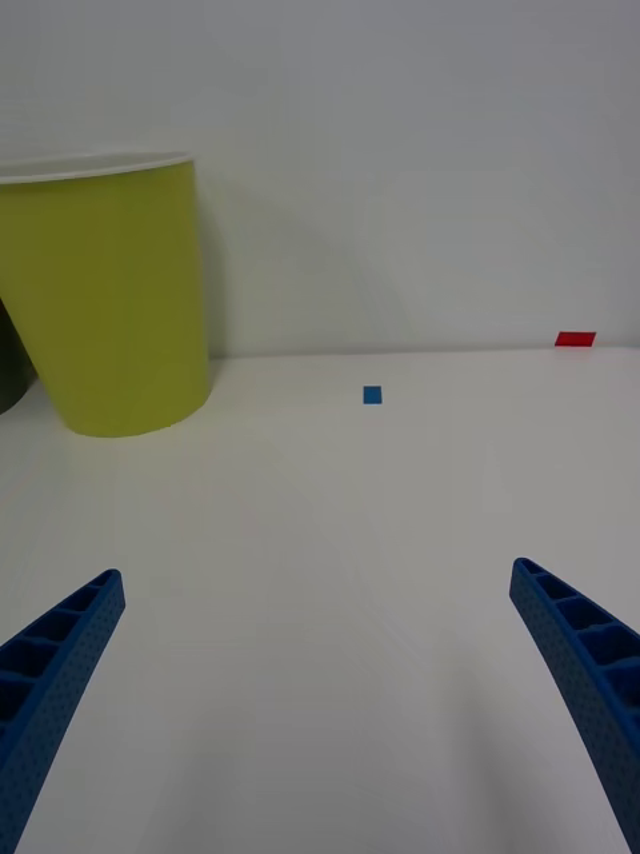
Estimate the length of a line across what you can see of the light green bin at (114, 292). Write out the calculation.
Actual span ≈ 28.4 cm
Opposite edges: (93, 157), (112, 436)
Apparent span = √((112 − 93)² + (436 − 157)²) = 280 px
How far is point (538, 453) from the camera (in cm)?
44.8
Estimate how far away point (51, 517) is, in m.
0.404
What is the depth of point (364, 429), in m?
0.493
